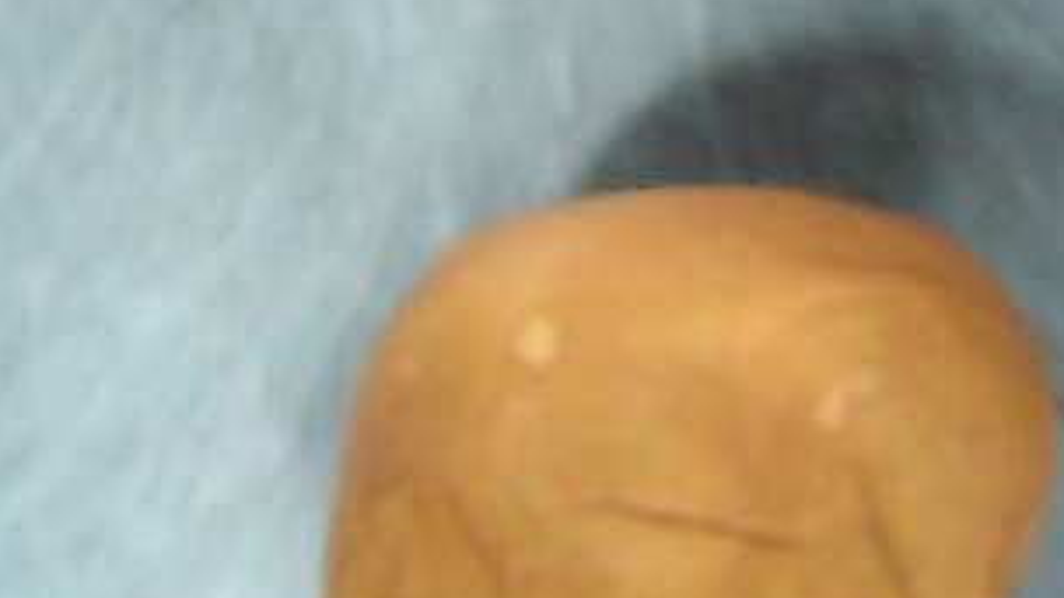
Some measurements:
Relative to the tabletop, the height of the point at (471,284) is 0.04 m.
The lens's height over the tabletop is 0.13 m.
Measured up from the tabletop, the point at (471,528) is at 0.05 m.
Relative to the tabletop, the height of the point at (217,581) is 0.00 m.
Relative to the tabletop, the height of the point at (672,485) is 0.05 m.
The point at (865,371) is 0.05 m above the tabletop.
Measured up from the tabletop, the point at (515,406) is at 0.05 m.
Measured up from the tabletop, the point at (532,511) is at 0.05 m.
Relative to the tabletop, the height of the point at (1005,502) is 0.05 m.
